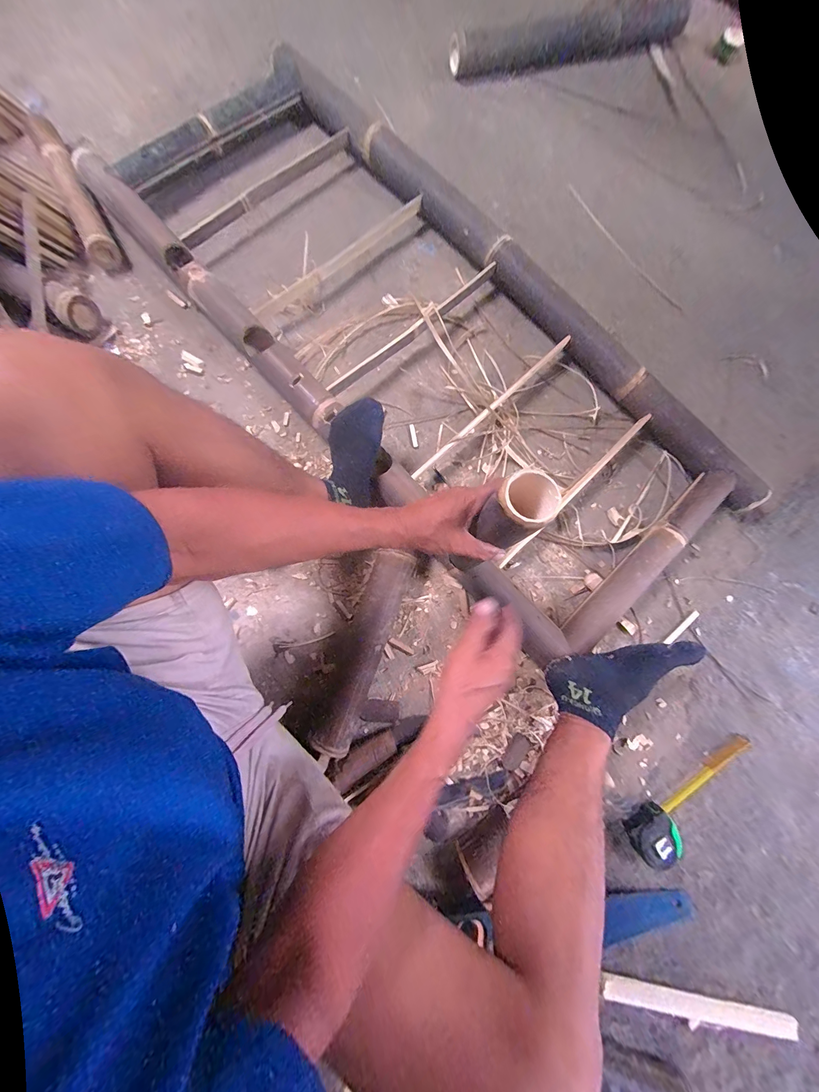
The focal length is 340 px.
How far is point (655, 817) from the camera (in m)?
0.592
